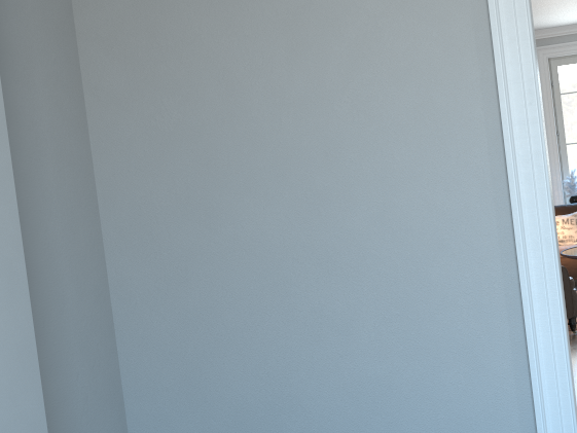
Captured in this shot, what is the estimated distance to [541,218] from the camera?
118 inches

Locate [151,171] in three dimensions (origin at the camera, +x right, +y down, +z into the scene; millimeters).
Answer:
(-501, -167, 3426)

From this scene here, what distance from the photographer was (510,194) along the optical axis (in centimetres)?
299

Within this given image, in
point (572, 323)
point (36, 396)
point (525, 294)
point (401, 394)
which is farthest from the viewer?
point (572, 323)

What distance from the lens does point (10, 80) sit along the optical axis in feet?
10.0

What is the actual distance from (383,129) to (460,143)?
27 cm

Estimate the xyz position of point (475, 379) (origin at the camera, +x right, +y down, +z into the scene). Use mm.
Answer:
(646, 562, 3109)

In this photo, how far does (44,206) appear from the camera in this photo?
3.17 metres

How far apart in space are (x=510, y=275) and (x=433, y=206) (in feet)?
1.16

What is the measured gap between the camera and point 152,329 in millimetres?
3469

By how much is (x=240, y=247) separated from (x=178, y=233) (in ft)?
0.80

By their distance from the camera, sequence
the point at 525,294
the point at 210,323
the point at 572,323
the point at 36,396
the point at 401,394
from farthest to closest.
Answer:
the point at 572,323 → the point at 210,323 → the point at 401,394 → the point at 525,294 → the point at 36,396

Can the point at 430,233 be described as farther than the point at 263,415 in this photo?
No

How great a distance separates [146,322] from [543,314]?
1.46 metres

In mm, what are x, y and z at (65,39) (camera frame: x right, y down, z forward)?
(-809, -645, 3407)

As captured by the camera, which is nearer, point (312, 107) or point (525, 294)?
point (525, 294)

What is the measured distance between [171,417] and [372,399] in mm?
781

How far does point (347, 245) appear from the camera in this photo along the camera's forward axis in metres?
3.22

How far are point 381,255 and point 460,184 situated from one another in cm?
37

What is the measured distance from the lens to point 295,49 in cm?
323

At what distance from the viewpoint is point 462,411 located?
3131 millimetres

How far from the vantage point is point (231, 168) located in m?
3.33
